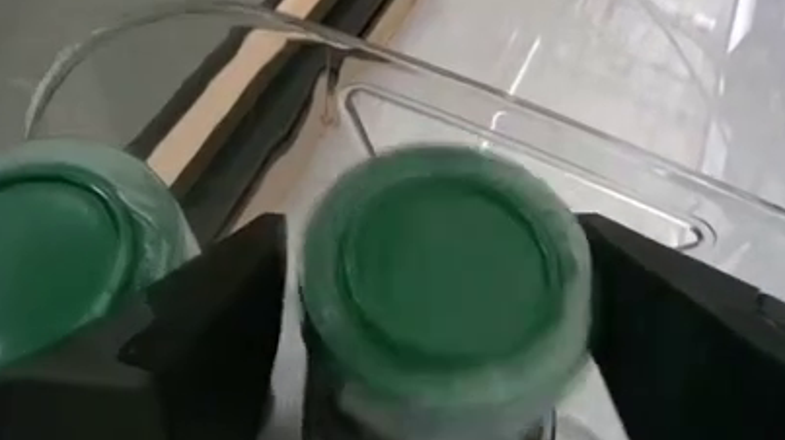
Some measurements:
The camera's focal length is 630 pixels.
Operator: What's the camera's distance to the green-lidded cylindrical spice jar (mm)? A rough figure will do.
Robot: 86
